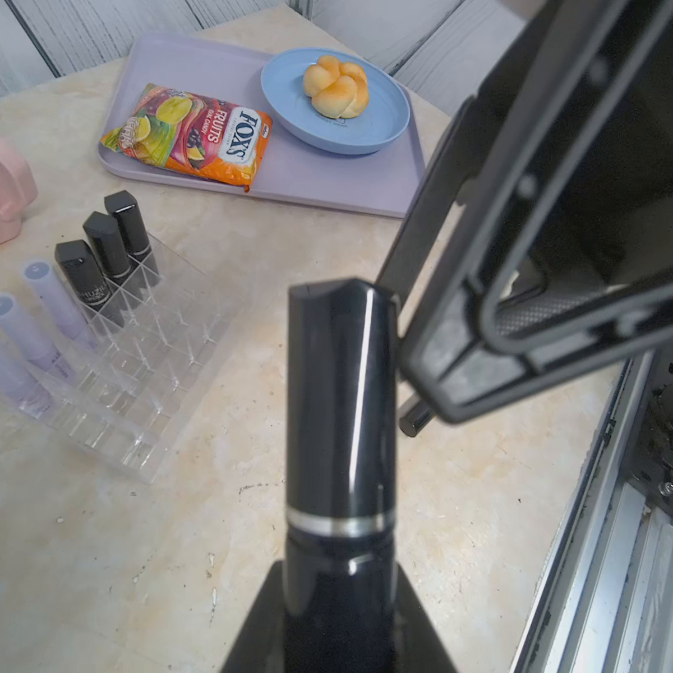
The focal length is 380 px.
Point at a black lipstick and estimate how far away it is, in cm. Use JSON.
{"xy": [73, 256], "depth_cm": 22.6}
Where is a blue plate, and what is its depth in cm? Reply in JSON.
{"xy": [362, 134], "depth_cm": 48.0}
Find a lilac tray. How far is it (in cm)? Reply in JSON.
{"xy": [309, 176], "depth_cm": 43.7}
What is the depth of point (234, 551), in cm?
25.8
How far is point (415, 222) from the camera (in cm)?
10.0
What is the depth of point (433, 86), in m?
0.62
